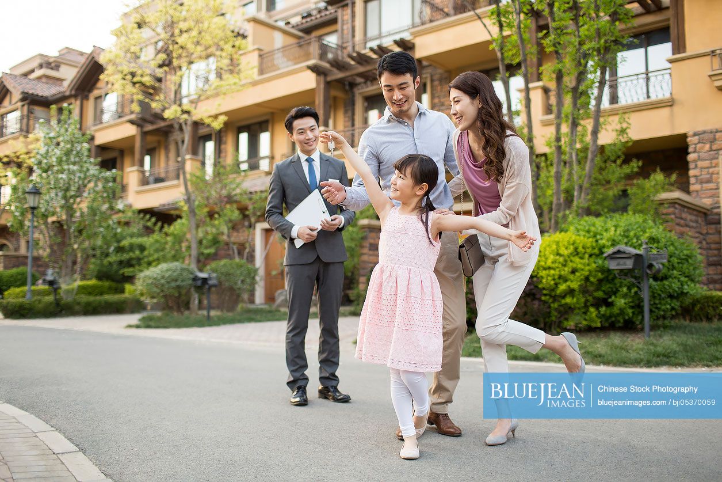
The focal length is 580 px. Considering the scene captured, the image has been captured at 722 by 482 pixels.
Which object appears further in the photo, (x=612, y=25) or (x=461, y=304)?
(x=612, y=25)

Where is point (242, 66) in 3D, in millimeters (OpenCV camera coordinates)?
(-3684, -5419, 18000)

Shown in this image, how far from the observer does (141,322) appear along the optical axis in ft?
42.5

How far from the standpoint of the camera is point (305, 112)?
15.1 feet

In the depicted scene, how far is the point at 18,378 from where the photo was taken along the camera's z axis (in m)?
5.52

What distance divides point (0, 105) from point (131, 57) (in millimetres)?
24814

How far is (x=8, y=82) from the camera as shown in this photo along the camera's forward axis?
105 feet

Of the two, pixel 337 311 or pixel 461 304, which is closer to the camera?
pixel 461 304

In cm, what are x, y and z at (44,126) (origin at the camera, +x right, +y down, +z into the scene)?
(-1062, -384, 1941)

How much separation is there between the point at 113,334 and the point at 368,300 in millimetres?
9162

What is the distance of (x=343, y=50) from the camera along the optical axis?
2014 cm

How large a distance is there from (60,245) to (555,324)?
1677cm

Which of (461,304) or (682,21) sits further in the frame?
(682,21)

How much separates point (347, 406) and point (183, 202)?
1427cm

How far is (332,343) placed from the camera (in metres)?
4.71

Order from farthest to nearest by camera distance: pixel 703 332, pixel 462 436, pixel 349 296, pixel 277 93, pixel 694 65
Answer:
1. pixel 277 93
2. pixel 349 296
3. pixel 694 65
4. pixel 703 332
5. pixel 462 436

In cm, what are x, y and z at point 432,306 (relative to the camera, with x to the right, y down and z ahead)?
(40, 36, 322)

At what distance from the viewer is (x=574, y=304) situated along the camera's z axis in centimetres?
796

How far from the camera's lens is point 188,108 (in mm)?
15445

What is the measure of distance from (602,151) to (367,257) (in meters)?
5.85

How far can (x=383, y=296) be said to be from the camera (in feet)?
10.7

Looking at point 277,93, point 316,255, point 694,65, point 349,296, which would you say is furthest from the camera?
point 277,93

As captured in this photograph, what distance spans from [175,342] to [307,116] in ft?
19.9
